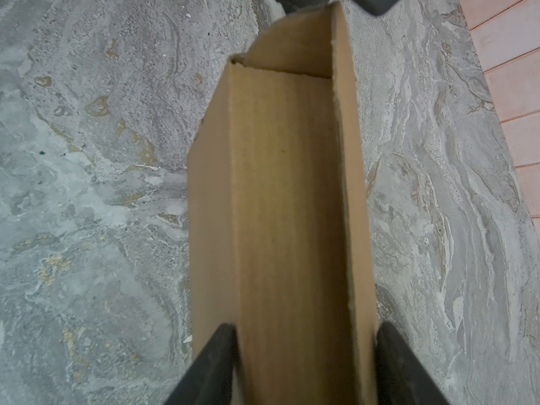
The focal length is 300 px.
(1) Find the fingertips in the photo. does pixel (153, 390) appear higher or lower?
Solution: lower
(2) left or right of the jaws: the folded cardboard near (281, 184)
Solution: left
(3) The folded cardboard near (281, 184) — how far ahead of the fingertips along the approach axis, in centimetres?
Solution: 3 centimetres
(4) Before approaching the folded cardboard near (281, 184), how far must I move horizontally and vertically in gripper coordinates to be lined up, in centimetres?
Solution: left: 1 centimetre, then up: 4 centimetres
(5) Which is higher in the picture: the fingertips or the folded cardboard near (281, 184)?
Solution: the folded cardboard near (281, 184)
